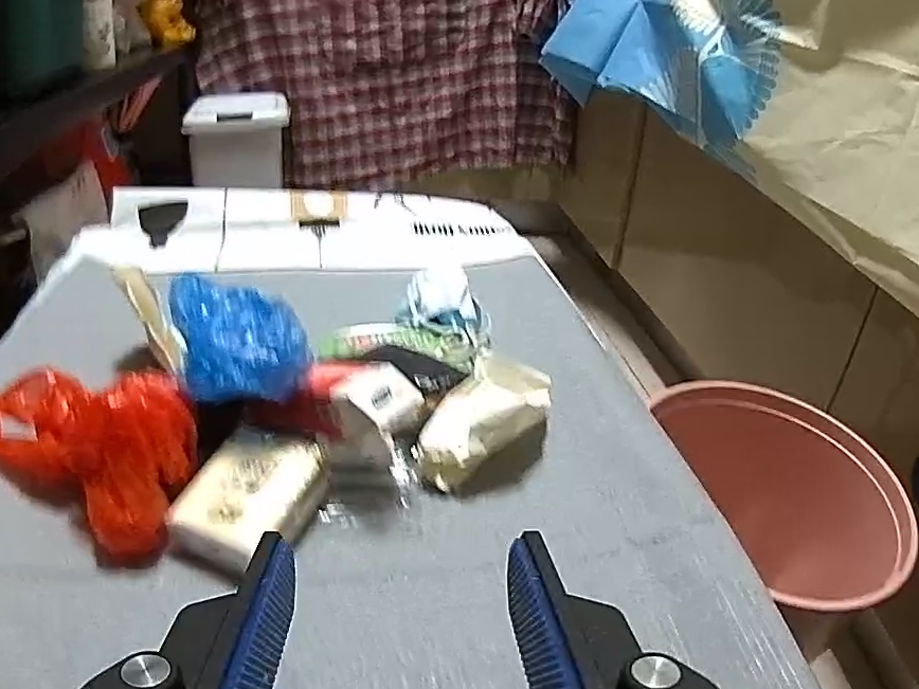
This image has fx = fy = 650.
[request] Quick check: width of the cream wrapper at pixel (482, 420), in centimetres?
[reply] ~4.5 cm
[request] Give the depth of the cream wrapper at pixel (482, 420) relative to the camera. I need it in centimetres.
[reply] ~34.6 cm
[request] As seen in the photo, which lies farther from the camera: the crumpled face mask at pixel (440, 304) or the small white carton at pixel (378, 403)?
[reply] the crumpled face mask
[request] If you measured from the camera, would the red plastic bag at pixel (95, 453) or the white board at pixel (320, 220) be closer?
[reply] the red plastic bag
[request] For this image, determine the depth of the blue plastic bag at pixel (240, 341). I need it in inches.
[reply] ~12.6 in
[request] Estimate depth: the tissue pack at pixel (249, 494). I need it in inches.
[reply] ~11.8 in
